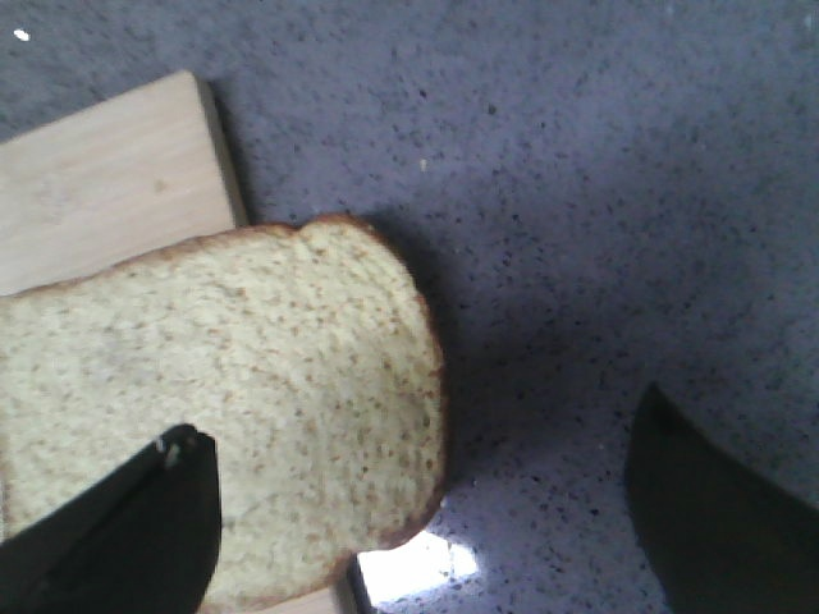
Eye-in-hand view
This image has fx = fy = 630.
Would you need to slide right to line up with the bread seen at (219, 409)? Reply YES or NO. NO
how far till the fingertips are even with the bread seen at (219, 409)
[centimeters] Estimated 7.2 cm.
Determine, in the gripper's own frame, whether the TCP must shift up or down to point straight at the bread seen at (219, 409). It's down in the gripper's frame.
